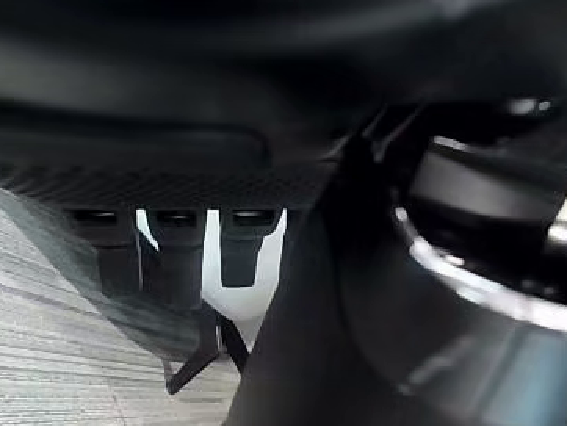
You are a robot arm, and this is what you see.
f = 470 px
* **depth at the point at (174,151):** 2.6 inches
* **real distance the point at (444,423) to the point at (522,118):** 1.7 inches
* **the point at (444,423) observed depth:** 2.6 inches
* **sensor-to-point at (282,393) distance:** 3.1 inches
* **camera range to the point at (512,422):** 2.6 inches
